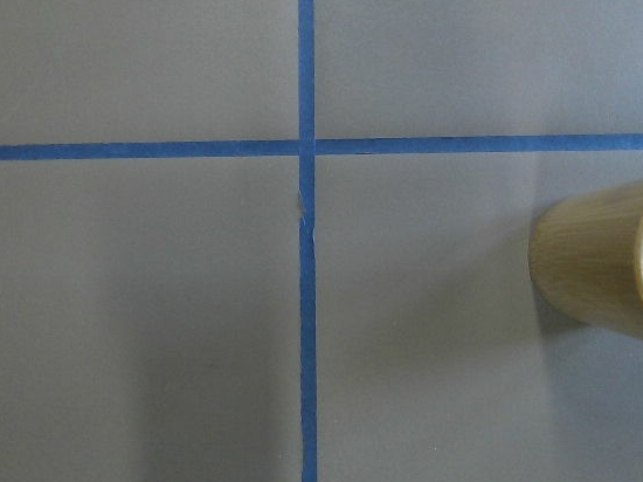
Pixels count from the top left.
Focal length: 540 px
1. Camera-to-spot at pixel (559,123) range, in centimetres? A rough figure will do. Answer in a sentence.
That's 34 cm.
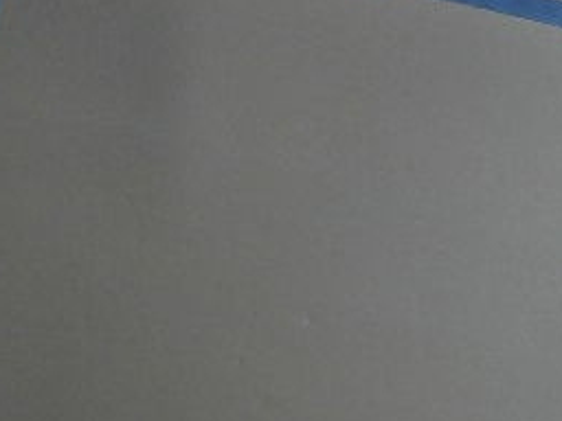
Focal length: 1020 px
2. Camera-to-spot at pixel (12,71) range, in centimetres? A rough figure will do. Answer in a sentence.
That's 39 cm.
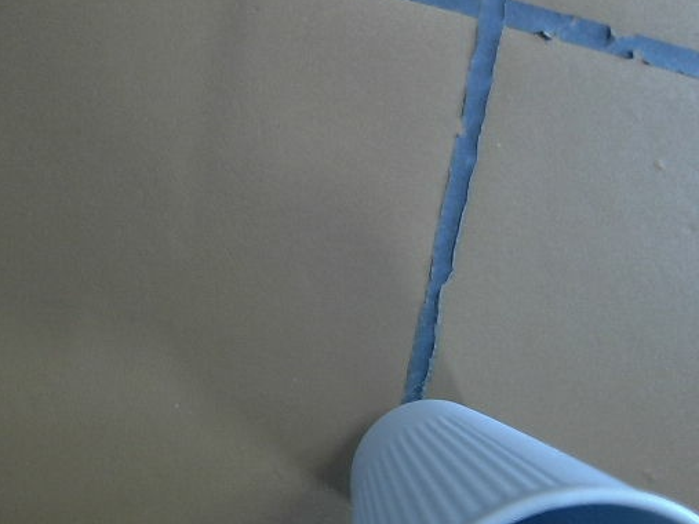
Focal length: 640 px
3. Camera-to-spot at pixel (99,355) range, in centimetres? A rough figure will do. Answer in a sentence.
That's 21 cm.
